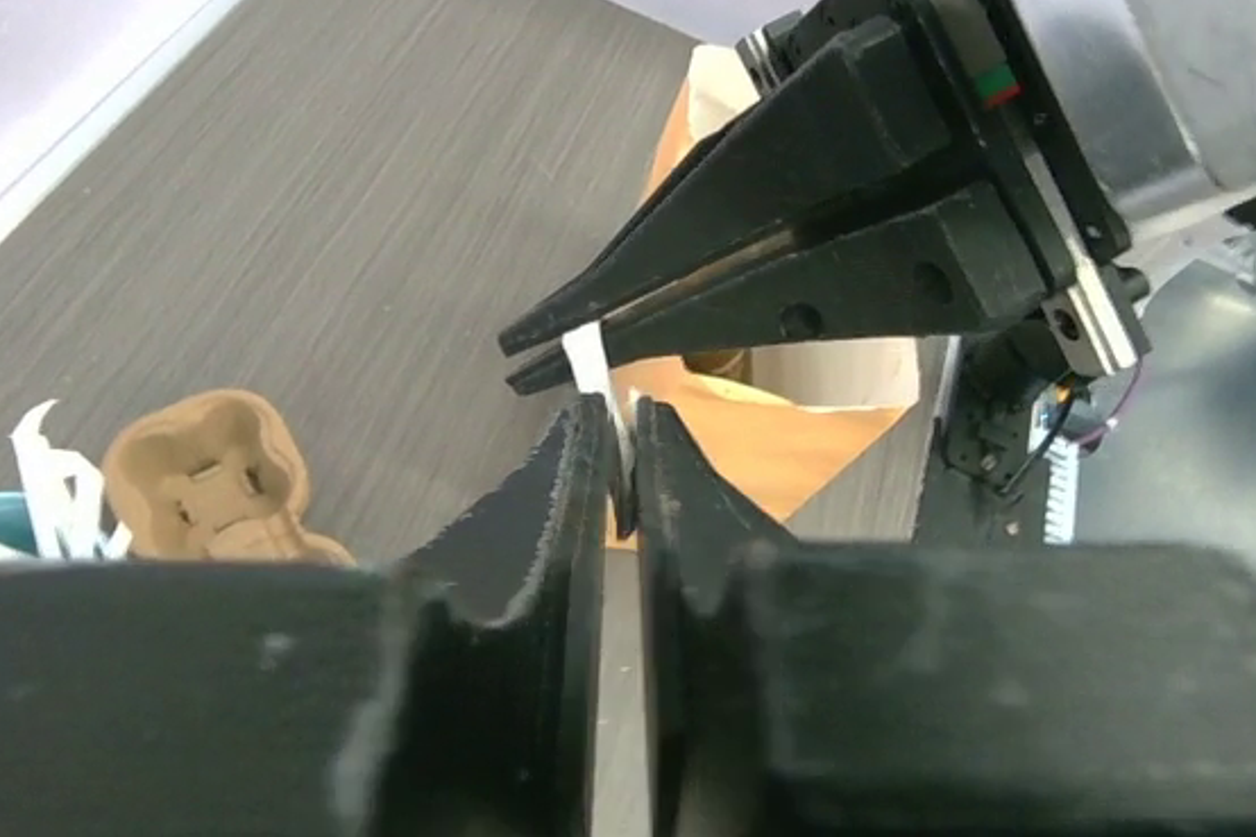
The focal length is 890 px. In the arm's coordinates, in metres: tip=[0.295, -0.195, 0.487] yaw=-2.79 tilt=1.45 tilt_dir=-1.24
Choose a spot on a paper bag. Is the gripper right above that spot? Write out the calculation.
Paper bag: pixel (783, 432)
Going straight down, the gripper lands at: (482, 744)
Offset right in the image ≈ 0.125 m
Offset up in the image ≈ 0.115 m
Image right, in the arm's axes = (cos(yaw), sin(yaw)) = (cos(-2.79), sin(-2.79)) = (-0.939, -0.344)
Image up, in the arm's axes = (-sin(yaw), cos(yaw)) = (0.344, -0.939)
Move = offset right × image right + offset up × image up = 0.125 × (-0.939, -0.344) + 0.115 × (0.344, -0.939) = (-0.078, -0.151) m
Target = tip + move = (0.295, -0.195) + (-0.078, -0.151) = (0.217, -0.346) m
Length of the move = √((-0.078)² + (-0.151)²) = 0.170 m
Lined up (within 0.02 m)? 0.170 ≥ 0.02, so no
